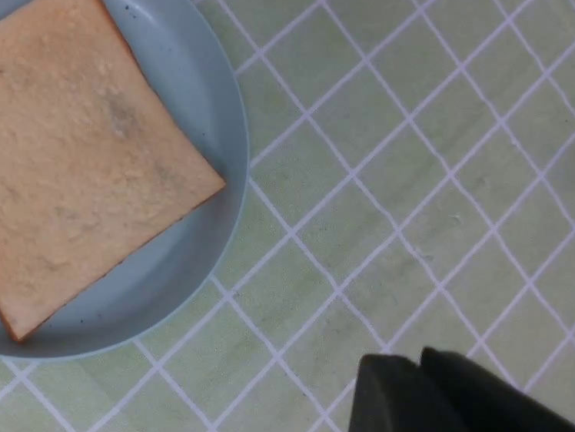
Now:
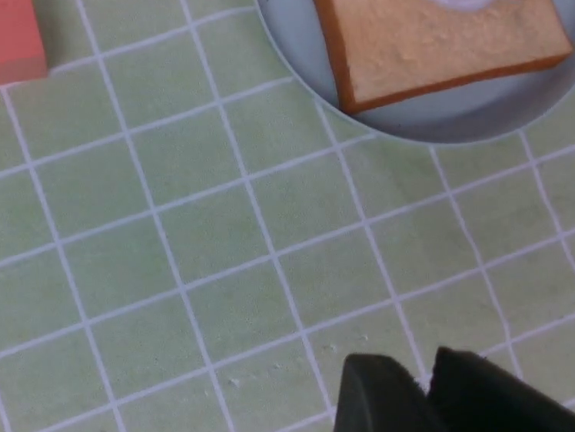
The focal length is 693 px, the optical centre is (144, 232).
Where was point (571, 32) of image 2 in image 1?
[220, 157]
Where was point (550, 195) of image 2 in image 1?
[253, 322]
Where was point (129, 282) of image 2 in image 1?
out of view
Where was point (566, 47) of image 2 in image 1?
[219, 183]
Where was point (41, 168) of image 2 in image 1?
out of view
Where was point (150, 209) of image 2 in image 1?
out of view
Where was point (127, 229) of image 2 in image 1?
out of view
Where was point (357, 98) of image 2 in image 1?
[18, 332]
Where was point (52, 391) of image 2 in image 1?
out of view
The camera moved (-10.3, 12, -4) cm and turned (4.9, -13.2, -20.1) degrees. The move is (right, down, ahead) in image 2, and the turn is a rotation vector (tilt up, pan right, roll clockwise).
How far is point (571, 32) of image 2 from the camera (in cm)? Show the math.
Same point in image 1: (220, 157)
Lens distortion: small
With the camera's turn undone = (220, 157) rotated by (-4.9, 13.2, 20.1) degrees = (397, 274)
Disparity in y = 274 − 32 = 242 px
Pixels from centre = 274 − 232 = 42 px
Depth = (focal length × move down − pixels from centre × move ahead) ÷ disparity = (693 × 12 − 42 × (-4)) ÷ 242 = (8316 − (-168)) ÷ 242 = 8484 ÷ 242 = 35.1 cm
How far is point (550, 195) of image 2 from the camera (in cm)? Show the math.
Same point in image 1: (253, 322)
Lens distortion: small
With the camera's turn undone = (253, 322) rotated by (-4.9, 13.2, 20.1) degrees = (373, 453)
Disparity in y = 453 − 195 = 258 px
Pixels from centre = 453 − 232 = 221 px
Depth = (focal length × move down − pixels from centre × move ahead) ÷ disparity = (693 × 12 − 221 × (-4)) ÷ 258 = (8316 − (-884)) ÷ 258 = 9200 ÷ 258 = 35.7 cm
